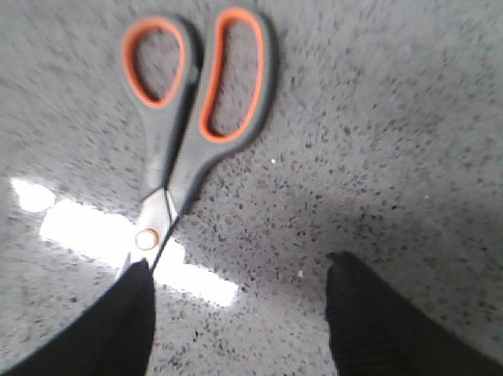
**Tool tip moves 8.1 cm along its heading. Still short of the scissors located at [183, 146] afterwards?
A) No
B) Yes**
B

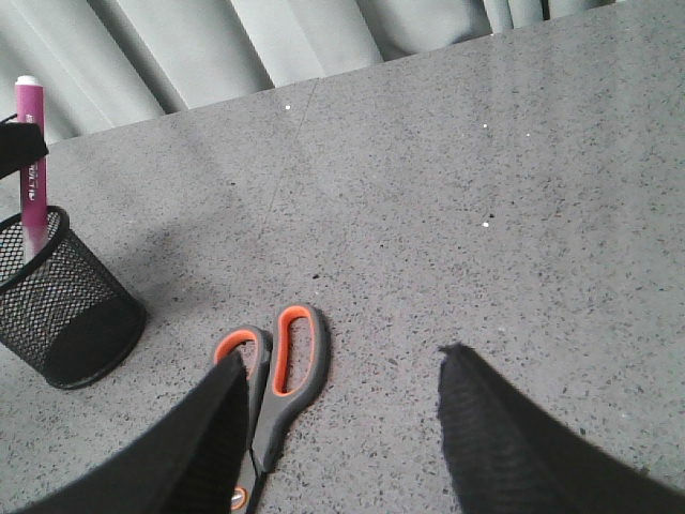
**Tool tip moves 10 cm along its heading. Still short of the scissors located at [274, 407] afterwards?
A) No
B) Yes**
B

